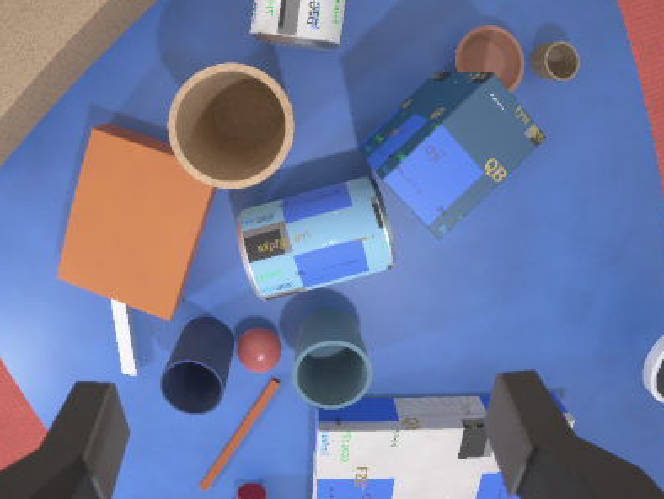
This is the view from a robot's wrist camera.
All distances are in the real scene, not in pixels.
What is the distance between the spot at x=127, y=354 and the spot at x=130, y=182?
17.1 centimeters.
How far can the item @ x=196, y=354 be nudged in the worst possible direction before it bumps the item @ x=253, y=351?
0.5 centimeters.
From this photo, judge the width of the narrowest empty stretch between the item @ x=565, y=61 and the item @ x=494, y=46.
1.3 centimeters.
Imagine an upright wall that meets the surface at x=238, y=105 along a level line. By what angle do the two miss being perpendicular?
0 deg.
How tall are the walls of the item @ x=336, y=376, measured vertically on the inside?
6.6 centimeters.
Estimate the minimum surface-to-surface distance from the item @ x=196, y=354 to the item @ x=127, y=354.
4.5 centimeters.
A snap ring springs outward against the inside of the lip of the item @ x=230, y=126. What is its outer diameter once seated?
6.6 centimeters.
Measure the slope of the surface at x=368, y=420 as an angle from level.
90 deg.
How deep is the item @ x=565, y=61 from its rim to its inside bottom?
2.8 centimeters.
